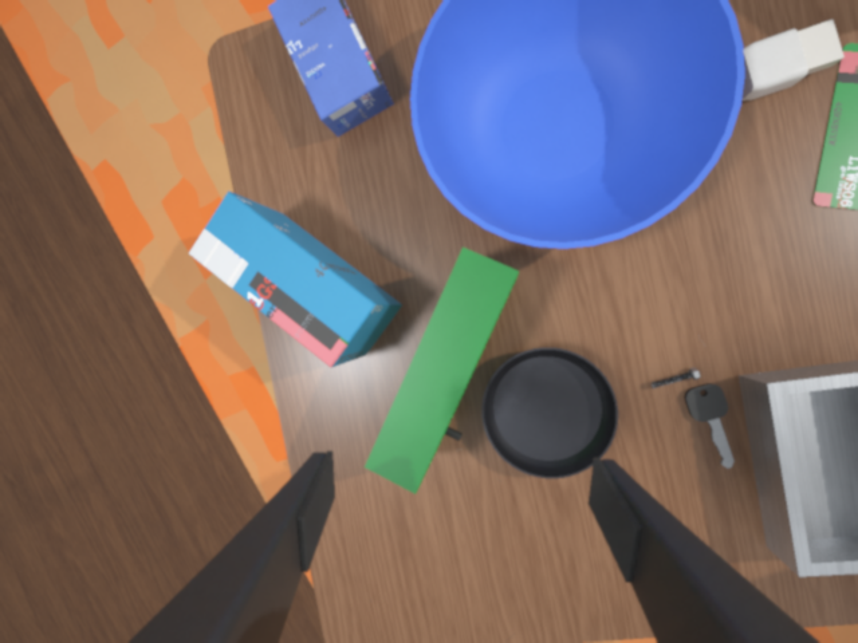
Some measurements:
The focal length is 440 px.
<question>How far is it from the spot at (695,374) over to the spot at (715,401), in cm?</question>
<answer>2 cm</answer>
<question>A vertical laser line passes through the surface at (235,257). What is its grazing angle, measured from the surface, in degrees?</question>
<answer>90°</answer>
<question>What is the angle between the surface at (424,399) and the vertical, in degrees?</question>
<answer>90°</answer>
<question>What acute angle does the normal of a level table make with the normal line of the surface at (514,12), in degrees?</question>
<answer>52°</answer>
